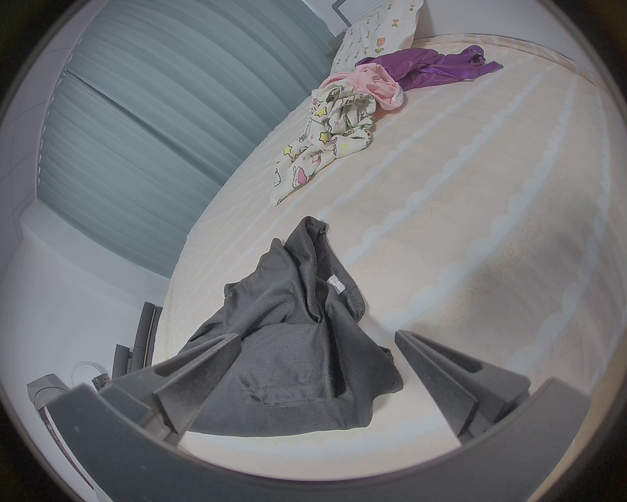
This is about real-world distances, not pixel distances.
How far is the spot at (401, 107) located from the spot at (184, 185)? 1810 millimeters
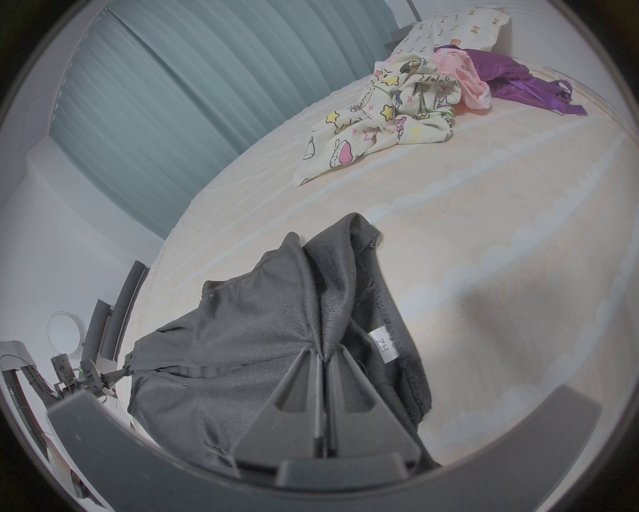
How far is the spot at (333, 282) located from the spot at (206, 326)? 150 millimeters
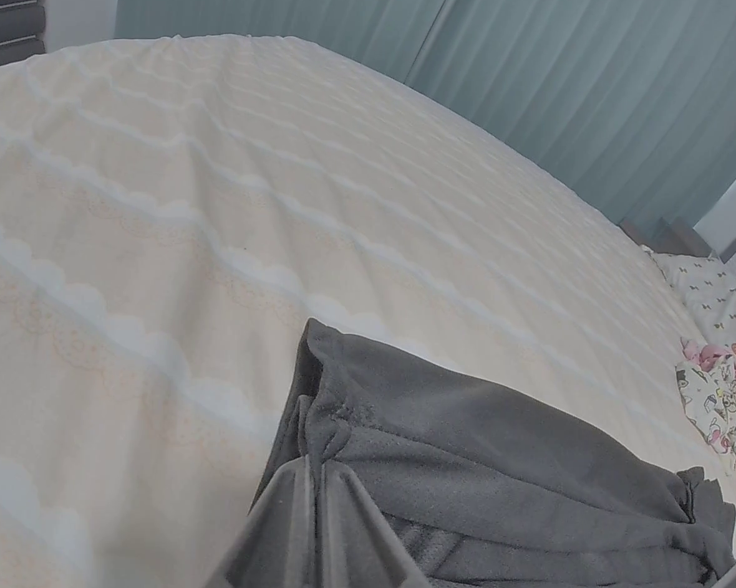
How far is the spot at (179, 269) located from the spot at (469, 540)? 189 millimeters
